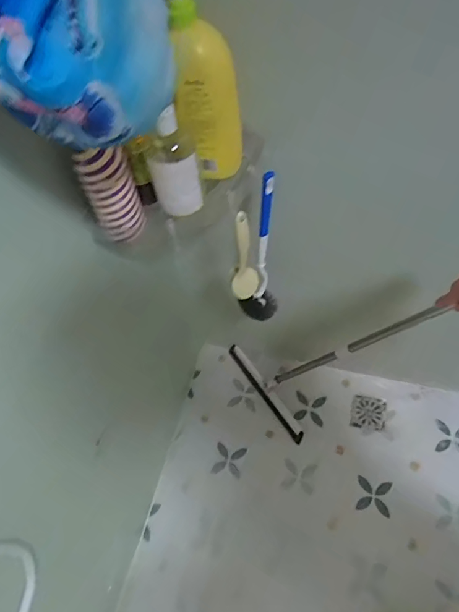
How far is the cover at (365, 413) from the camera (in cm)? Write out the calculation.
Opposite edges: (350, 413), (386, 413)
Physical span: about 10.7 cm
Apparent span = 386 - 350 = 36 px
Focal length: about 430 px
Distance = focal length * physical span / apparent span = 430 * 10.7 / 36 = 127.8 cm
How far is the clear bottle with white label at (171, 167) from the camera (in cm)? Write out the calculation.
Opposite edges: (162, 112), (189, 215)
Physical span: about 14.6 cm
Apparent span = sqrt((189 - 162)^2 + (215 - 112)^2) = 106 px
Distance = focal length * physical span / apparent span = 430 * 14.6 / 106 = 59.2 cm
